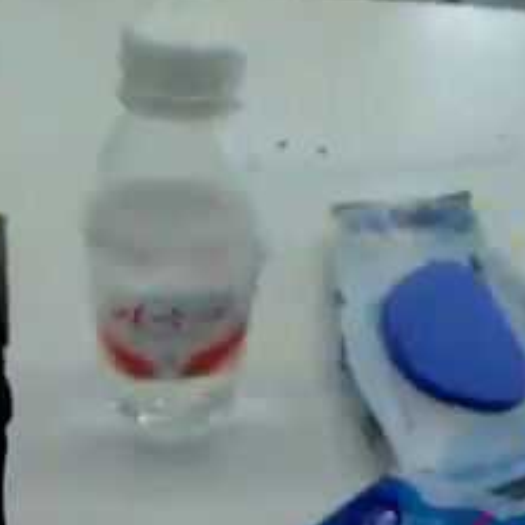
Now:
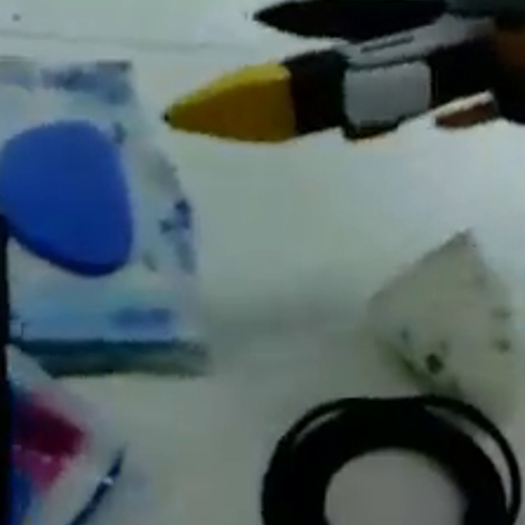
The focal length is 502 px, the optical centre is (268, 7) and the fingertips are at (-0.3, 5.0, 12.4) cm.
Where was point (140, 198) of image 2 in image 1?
[519, 328]
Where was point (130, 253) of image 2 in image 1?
out of view
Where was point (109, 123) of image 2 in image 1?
[465, 256]
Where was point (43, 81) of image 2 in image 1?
[393, 222]
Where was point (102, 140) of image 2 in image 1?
[469, 275]
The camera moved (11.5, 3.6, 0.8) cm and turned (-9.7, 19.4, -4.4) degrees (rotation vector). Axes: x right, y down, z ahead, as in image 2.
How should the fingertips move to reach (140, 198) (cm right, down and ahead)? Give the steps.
In image 1: (519, 328)
Lens distortion: too large to triangulate
Estimated depth ≈ 25.4 cm
Right of the camera ≈ -7.0 cm
Down from the camera ≈ 10.5 cm
Offset = (right, down, depth) − fingertips = (-7.0, 10.5, 25.4) − (-0.3, 5.0, 12.4) = (-6.7, 5.5, 13.0) cm
Would the fingertips close on that exact spot? no
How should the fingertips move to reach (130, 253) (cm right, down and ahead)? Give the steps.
In image 1: out of view, so can't triangulate
Estimated depth ≈ 21.6 cm
Right of the camera ≈ -6.7 cm
Down from the camera ≈ 11.9 cm
Offset = (right, down, depth) − fingertips = (-6.7, 11.9, 21.6) − (-0.3, 5.0, 12.4) = (-6.4, 6.9, 9.2) cm
Would the fingertips close on that exact spot? no
